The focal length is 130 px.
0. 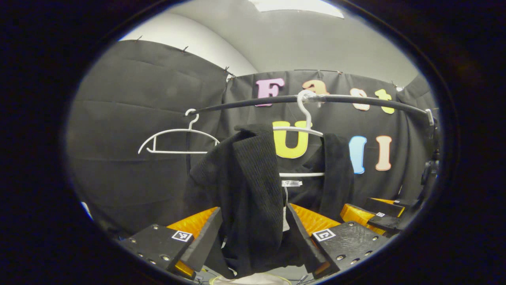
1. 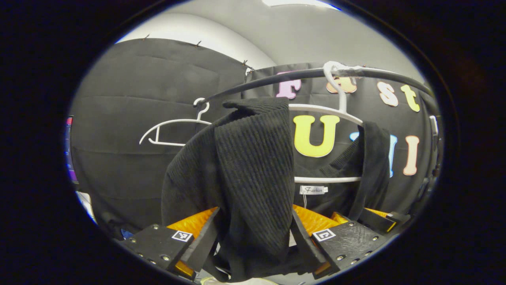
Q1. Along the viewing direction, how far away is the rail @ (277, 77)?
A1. 210 millimeters.

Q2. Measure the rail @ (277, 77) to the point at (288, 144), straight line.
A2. 193 millimeters.

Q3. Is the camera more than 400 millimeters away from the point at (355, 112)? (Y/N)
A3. Y.

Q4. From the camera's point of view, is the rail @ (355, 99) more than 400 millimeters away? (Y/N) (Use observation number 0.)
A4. N.

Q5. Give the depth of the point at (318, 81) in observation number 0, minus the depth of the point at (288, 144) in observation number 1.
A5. 795 millimeters.

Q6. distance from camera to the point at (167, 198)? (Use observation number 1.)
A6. 123 millimeters.

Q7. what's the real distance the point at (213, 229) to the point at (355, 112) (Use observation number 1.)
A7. 983 millimeters.

